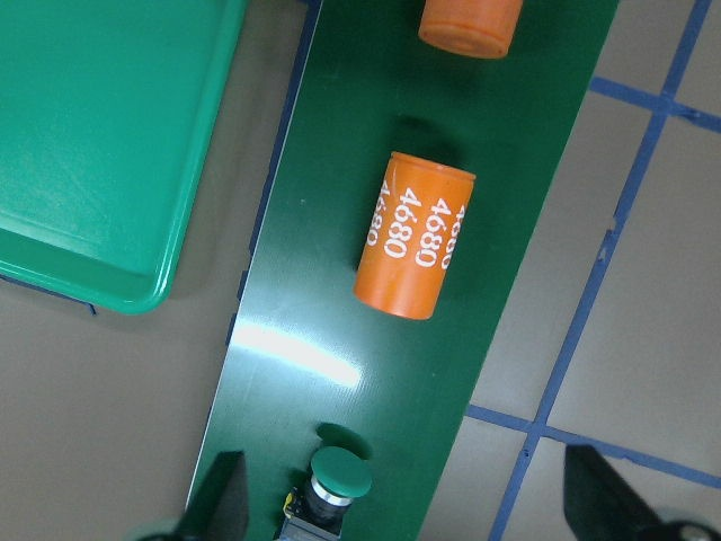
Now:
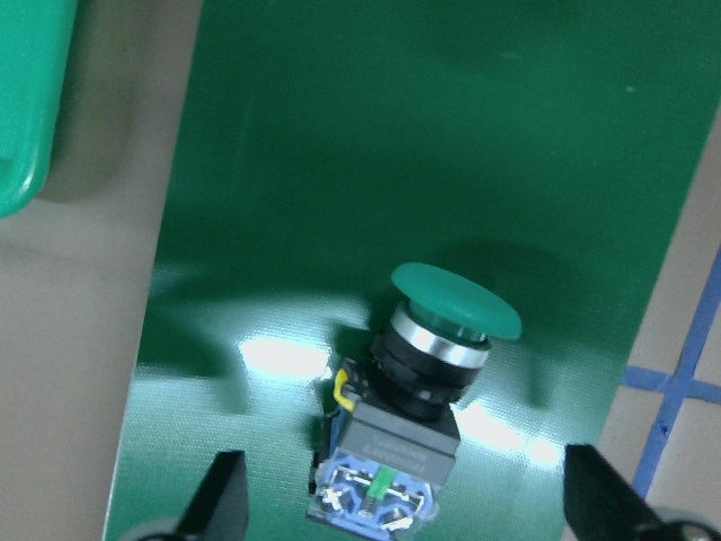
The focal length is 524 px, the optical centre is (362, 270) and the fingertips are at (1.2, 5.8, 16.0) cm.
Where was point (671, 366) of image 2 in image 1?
[532, 416]
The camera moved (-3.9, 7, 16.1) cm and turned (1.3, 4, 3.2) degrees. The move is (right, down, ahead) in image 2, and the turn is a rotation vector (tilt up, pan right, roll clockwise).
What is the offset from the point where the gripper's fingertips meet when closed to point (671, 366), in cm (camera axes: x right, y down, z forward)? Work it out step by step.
Same point in image 1: (532, 416)
Lens distortion: small
Without the rotation = (532, 416) rotated by (-1.3, -4, -3.2) degrees = (501, 417)
Shift in x = 501 - 671 = -170 px
Pixels from centre = 501 - 362 = 139 px
Depth = (focal length * move right - pixels from centre * move ahead) / shift = (524 * (-3.9) - 139 * 16.1) / (-170) = (-2043.6 - 2237.9) / (-170) = -4281.5 / (-170) = 25.2 cm
Right of the camera = (x - centre x) * depth / focal length = (671 - 362) * 25.2 / 524 = 14.9 cm
Down from the camera = (y - centre y) * depth / focal length = (366 - 270) * 25.2 / 524 = 4.6 cm
From the fingertips = (right, down, depth) - fingertips = (14.9, 4.6, 25.2) - (1.2, 5.8, 16.0) = (13.7, -1.2, 9.2) cm
Between the fingers? no
